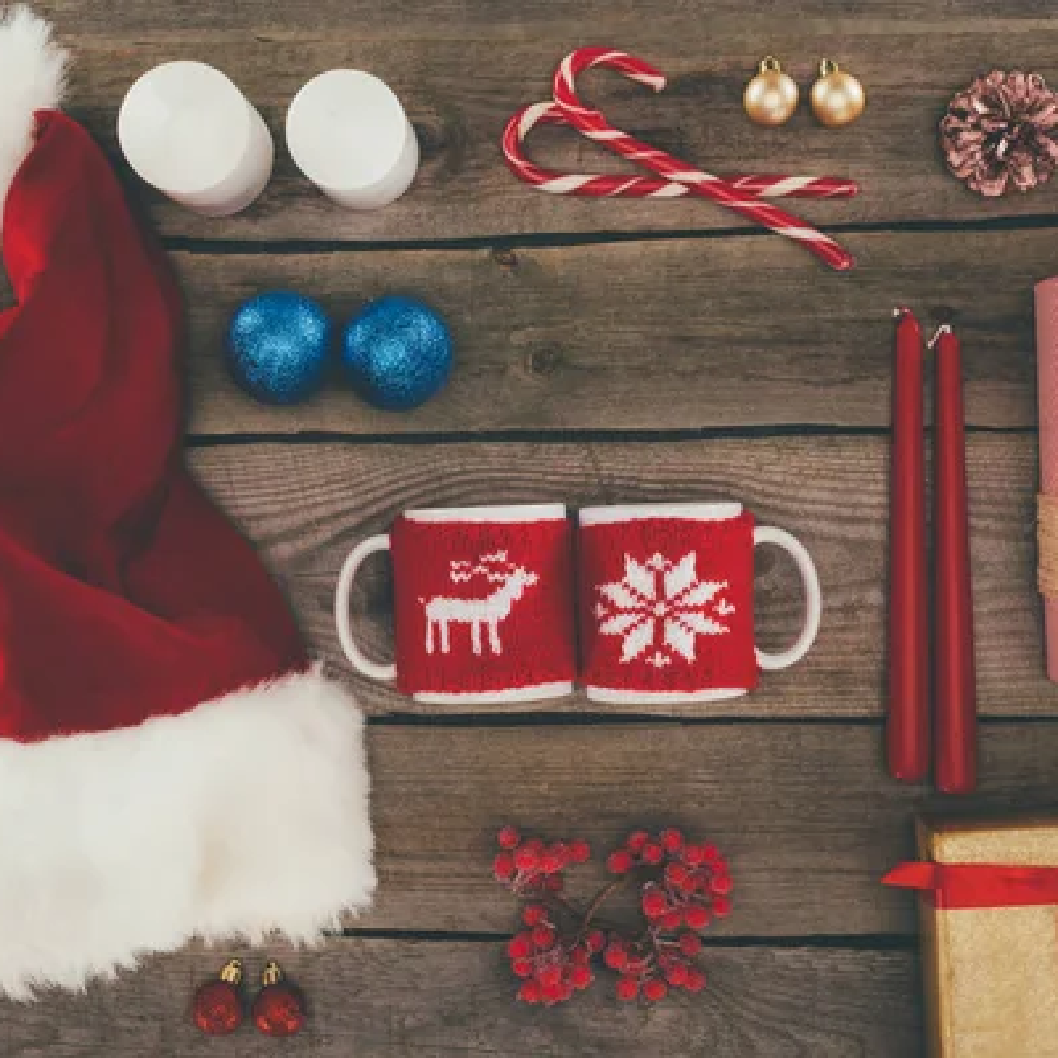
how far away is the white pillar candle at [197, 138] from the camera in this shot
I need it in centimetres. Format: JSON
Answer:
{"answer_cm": 75.4}
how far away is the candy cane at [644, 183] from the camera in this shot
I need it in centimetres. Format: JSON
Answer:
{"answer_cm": 80.5}
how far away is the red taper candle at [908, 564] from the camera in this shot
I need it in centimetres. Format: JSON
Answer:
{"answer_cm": 78.1}
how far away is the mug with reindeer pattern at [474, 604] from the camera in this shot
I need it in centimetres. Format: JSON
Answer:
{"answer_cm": 73.7}
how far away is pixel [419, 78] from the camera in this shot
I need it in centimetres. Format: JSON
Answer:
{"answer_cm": 81.7}
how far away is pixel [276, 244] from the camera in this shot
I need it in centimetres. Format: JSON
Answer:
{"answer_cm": 81.9}
